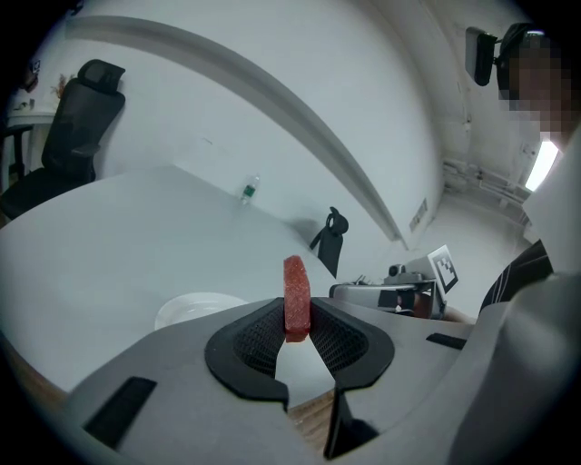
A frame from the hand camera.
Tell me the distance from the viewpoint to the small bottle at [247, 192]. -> 856 mm
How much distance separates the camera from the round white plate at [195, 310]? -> 166 mm
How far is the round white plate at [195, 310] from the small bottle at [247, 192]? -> 802 mm
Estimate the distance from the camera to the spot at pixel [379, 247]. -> 1964 mm
